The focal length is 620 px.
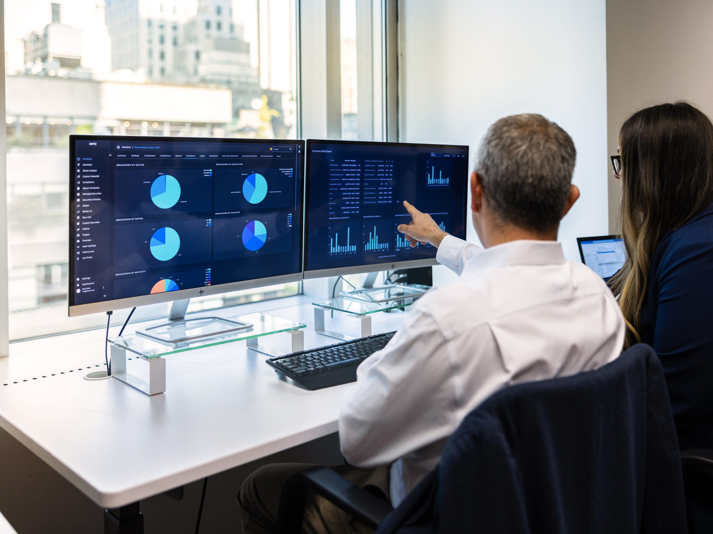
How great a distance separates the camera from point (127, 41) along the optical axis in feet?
6.92

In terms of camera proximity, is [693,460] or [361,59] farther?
[361,59]

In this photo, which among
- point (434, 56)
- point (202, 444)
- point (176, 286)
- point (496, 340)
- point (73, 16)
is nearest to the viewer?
point (496, 340)

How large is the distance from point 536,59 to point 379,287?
3.55 ft

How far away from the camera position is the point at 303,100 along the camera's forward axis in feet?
8.57

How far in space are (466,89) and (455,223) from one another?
2.43ft

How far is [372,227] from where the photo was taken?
81.4 inches

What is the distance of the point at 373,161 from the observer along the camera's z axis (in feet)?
6.64

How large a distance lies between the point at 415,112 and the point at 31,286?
5.78 feet

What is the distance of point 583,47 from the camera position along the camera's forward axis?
89.4 inches

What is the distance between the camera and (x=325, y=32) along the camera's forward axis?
8.39 feet

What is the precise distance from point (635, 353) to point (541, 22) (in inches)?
70.5

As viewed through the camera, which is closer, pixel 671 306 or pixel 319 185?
pixel 671 306

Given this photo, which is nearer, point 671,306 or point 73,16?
point 671,306

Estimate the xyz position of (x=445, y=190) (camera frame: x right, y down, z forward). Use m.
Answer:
(0.32, -0.27, 2.21)

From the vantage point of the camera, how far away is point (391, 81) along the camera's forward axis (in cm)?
287

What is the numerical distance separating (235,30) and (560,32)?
1236 millimetres

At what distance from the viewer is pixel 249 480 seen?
4.83 feet

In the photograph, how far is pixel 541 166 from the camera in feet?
3.31

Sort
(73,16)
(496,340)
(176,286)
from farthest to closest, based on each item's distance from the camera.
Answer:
(73,16) > (176,286) > (496,340)

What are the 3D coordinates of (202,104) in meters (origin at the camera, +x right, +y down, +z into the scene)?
(-0.57, -0.60, 2.31)

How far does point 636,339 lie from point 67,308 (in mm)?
1488

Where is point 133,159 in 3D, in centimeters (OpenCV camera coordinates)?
(-55, -26, 152)
